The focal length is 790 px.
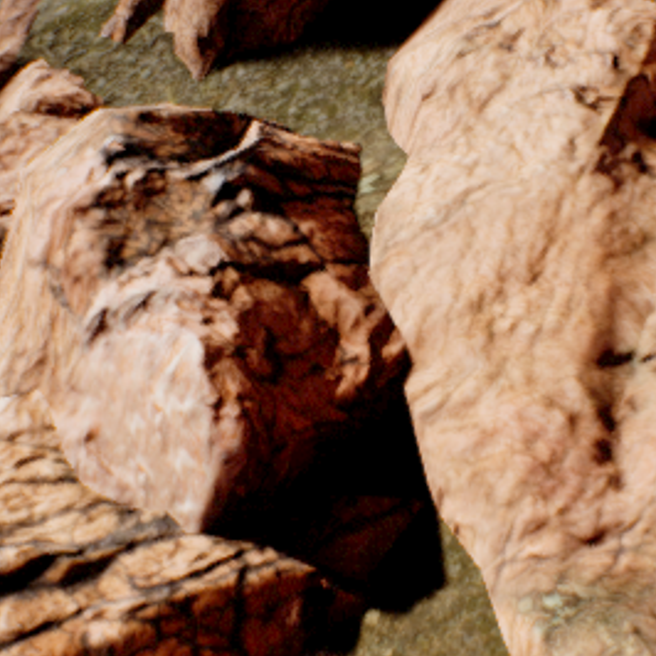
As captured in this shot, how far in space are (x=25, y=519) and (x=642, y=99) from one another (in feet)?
61.3

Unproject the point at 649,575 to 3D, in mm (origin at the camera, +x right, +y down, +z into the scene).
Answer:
(6291, 4784, 15487)

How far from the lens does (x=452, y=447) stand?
1817 cm

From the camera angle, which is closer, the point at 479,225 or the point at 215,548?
the point at 215,548

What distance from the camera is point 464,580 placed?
56.4 feet

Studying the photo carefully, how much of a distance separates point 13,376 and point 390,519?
12.6 metres

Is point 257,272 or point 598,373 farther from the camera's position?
point 257,272

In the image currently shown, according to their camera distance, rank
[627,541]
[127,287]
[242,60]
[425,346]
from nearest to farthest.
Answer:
1. [627,541]
2. [425,346]
3. [127,287]
4. [242,60]

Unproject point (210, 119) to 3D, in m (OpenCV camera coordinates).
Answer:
(-3.87, -7.00, 26.05)

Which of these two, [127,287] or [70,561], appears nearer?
[70,561]

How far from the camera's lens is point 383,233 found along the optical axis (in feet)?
71.9

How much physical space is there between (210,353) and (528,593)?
27.6 feet

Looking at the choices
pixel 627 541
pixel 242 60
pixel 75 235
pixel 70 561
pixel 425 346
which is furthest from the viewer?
pixel 242 60

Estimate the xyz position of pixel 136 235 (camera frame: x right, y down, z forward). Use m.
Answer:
(-5.25, -2.61, 21.85)

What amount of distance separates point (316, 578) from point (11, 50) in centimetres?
3535

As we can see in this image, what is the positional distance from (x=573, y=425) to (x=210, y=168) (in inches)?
479

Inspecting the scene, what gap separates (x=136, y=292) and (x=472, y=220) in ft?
29.3

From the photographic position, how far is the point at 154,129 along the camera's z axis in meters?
24.8

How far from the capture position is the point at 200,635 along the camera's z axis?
53.9 feet

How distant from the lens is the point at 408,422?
19.9 meters

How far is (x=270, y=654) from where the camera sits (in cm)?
1662

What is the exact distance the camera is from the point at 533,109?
71.0ft

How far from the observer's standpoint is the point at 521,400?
58.2 feet
